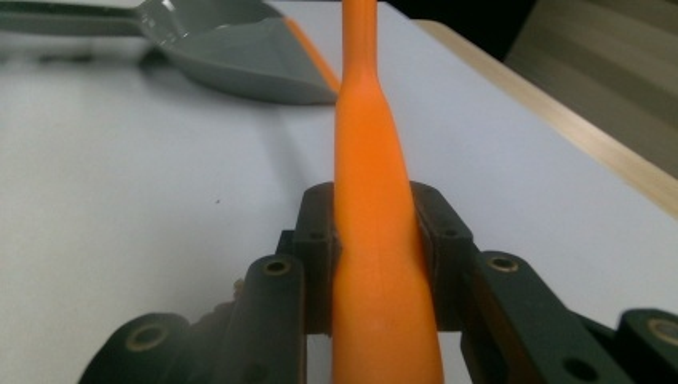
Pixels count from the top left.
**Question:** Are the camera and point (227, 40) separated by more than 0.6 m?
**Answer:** No

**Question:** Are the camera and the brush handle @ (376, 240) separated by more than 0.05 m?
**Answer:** Yes

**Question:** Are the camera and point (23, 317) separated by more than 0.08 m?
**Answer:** Yes

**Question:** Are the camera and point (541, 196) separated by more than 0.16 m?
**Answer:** Yes

